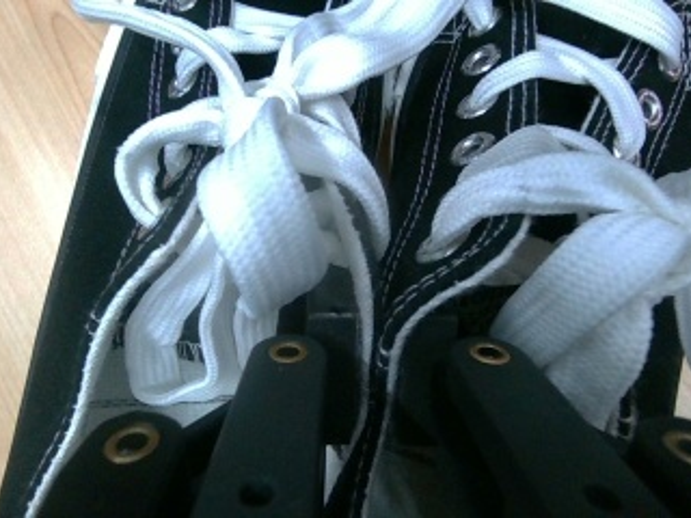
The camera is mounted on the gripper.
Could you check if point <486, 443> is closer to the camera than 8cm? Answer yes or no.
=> yes
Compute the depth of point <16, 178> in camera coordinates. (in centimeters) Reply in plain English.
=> Point <16, 178> sits about 18.7cm away.
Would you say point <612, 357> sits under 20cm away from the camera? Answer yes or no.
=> yes
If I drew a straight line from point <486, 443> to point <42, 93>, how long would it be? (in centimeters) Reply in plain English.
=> Around 22.4cm, point to point.
